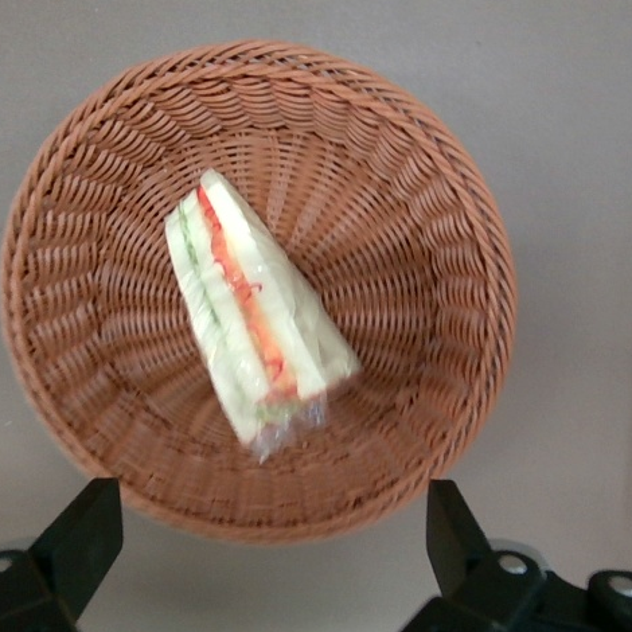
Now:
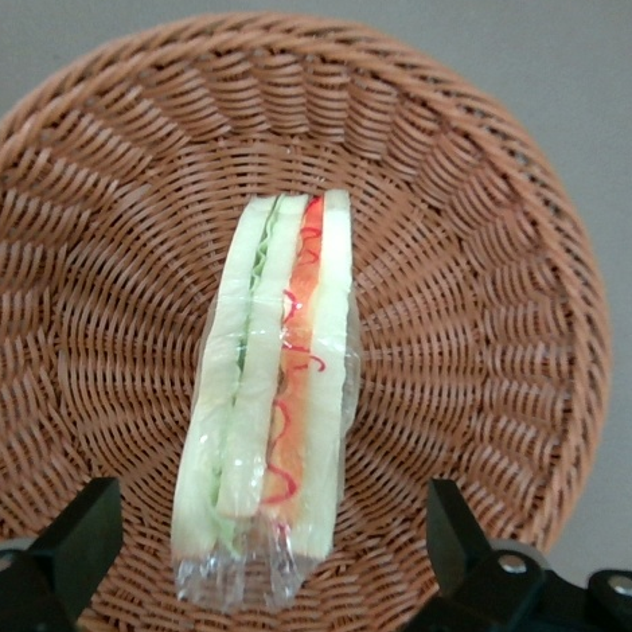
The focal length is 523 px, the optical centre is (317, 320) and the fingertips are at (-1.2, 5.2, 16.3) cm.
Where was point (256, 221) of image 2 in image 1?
[175, 230]
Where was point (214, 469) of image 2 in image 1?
[235, 386]
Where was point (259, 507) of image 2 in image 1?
[270, 387]
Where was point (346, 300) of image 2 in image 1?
[251, 238]
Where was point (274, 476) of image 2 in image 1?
[270, 366]
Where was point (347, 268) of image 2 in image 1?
[241, 216]
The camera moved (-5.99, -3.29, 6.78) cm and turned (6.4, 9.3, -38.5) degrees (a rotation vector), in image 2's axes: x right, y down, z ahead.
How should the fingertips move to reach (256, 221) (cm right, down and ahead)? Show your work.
Match in image 1: (175, 230)
Lens distortion: small
Corrected for the turn = (175, 230) rotated by (-6.4, -9.3, 38.5) degrees = (162, 184)
Shift in x = 162 − 256 = -94 px
Pixels from centre = 162 − 317 = -155 px
Depth = (focal length × move right − pixels from centre × move ahead) / shift = (523 × (-5.99) − (-155) × 6.78) / (-94) = (-3132.77 − (-1050.9)) / (-94) = -2081.87 / (-94) = 22.1 cm
Right of the camera = (x − centre x) × depth / focal length = (256 − 317) × 22.1 / 523 = -2.6 cm
Down from the camera = (y − centre y) × depth / focal length = (221 − 320) × 22.1 / 523 = -4.2 cm
From the fingertips = (right, down, depth) − fingertips = (-2.6, -4.2, 22.1) − (-1.2, 5.2, 16.3) = (-1.4, -9.4, 5.8) cm
If I closed now, would that point be between the fingertips? no
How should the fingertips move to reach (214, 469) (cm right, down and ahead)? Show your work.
Match in image 1: (235, 386)
Lens distortion: small
Corrected for the turn = (235, 386) rotated by (-6.4, -9.3, 38.5) degrees = (105, 348)
Shift in y = 348 − 469 = -121 px
Pixels from centre = 348 − 320 = 28 px
Depth = (focal length × move down − pixels from centre × move ahead) / shift = (523 × (-3.29) − 28 × 6.78) / (-121) = (-1720.67 − 189.84) / (-121) = -1910.51 / (-121) = 15.8 cm
Right of the camera = (x − centre x) × depth / focal length = (214 − 317) × 15.8 / 523 = -3.1 cm
Down from the camera = (y − centre y) × depth / focal length = (469 − 320) × 15.8 / 523 = 4.5 cm
From the fingertips = (right, down, depth) − fingertips = (-3.1, 4.5, 15.8) − (-1.2, 5.2, 16.3) = (-1.9, -0.7, -0.5) cm
If I closed now, would that point be between the fingertips? yes
